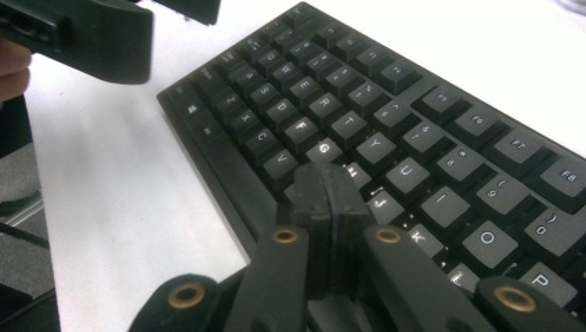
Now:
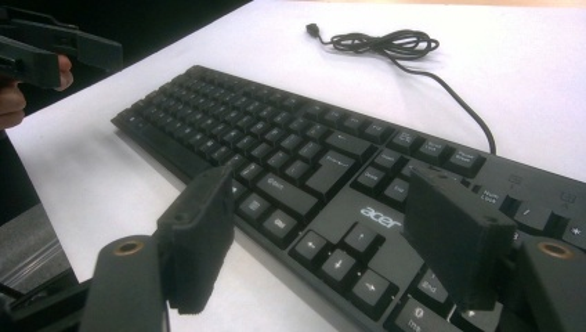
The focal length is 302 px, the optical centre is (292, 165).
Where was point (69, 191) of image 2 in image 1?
[90, 236]
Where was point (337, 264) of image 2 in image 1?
out of view
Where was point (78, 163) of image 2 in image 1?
[105, 172]
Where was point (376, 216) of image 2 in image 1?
out of view
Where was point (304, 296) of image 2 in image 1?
out of view
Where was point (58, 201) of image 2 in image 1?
[72, 253]
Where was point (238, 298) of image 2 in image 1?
out of view
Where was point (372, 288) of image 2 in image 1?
out of view
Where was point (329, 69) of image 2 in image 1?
out of view
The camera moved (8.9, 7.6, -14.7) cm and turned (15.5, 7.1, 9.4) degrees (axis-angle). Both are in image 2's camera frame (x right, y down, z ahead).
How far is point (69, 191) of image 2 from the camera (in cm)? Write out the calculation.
In image 1: (90, 236)
Lens distortion: small
Without the rotation = (90, 236) rotated by (-15.5, -7.1, -9.4) degrees = (23, 390)
Disparity in y = 390 − 191 = 199 px
Pixels from centre = 390 − 165 = 225 px
Depth = (focal length × move down − pixels from centre × move ahead) ÷ disparity = (302 × 7.6 − 225 × (-14.7)) ÷ 199 = (2295.2 − (-3307.5)) ÷ 199 = 5602.7 ÷ 199 = 28.2 cm
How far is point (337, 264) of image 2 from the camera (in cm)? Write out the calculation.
In image 1: out of view, so can't triangulate
Estimated depth ≈ 15.0 cm
